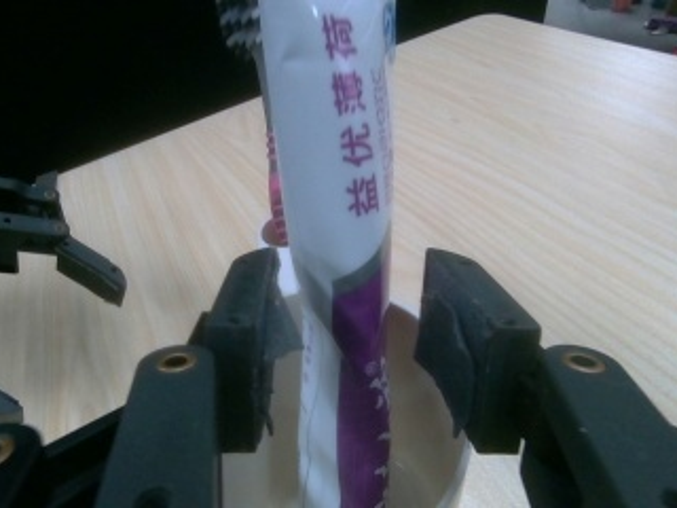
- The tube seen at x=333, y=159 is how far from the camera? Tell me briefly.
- It's 75 millimetres away.
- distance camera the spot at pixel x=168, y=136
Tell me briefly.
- Looks like 457 millimetres.
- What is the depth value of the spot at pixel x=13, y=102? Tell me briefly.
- Looks like 573 millimetres.
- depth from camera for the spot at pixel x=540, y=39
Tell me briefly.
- I'd estimate 491 millimetres.
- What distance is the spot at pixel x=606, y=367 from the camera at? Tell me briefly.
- 68 millimetres from the camera.
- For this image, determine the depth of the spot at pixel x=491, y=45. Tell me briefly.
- Estimated at 495 millimetres.
